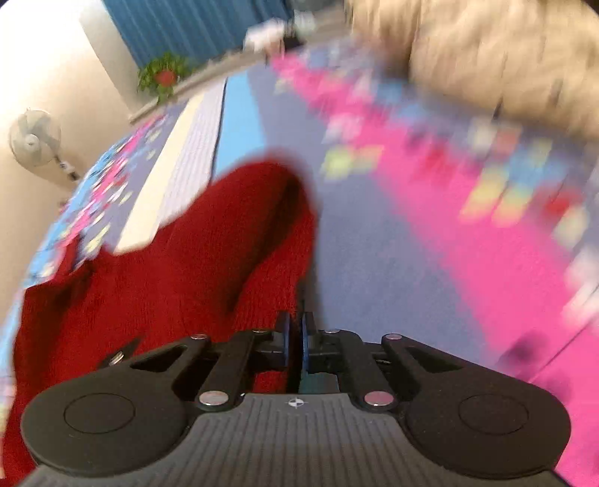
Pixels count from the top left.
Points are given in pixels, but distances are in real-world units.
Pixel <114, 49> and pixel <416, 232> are 242.3 cm apart.
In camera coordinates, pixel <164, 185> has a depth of 52.6 cm.
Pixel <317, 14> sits 138.1 cm from the camera.
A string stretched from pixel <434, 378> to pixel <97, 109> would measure 221.3 cm.
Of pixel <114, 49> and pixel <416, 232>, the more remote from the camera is pixel <114, 49>.
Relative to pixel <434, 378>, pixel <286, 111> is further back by 54.9 cm.
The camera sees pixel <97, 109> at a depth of 140.6 cm.
